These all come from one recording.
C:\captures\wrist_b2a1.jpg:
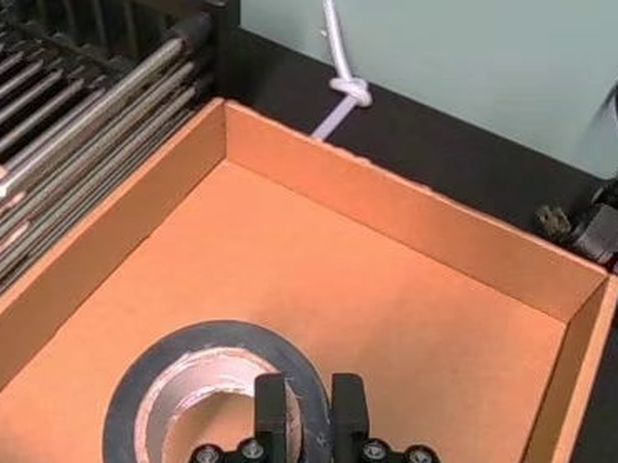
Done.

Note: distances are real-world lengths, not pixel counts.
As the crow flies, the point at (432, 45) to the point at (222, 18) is 13 centimeters.
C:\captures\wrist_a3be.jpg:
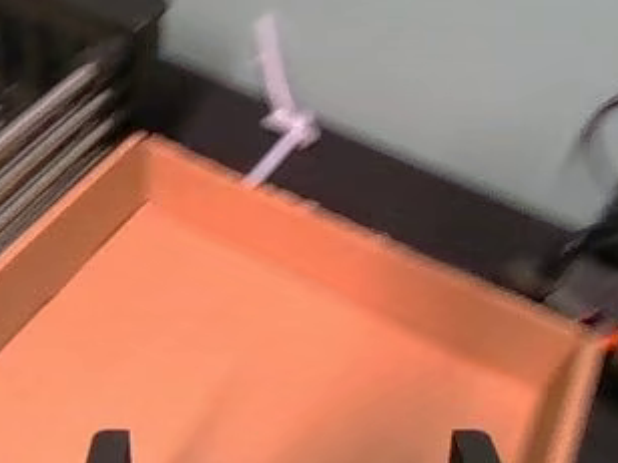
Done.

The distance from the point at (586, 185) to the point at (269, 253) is 16 centimeters.
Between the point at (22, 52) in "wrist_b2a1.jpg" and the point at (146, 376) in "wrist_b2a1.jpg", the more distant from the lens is the point at (22, 52) in "wrist_b2a1.jpg".
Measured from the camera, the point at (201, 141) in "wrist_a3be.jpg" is 40 centimeters away.
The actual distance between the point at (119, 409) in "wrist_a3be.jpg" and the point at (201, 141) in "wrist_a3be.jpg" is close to 16 centimeters.
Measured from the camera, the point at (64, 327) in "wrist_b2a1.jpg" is 28 centimeters away.
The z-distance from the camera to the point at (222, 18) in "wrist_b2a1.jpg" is 30 centimeters.
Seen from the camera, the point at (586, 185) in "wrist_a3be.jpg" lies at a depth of 38 centimeters.
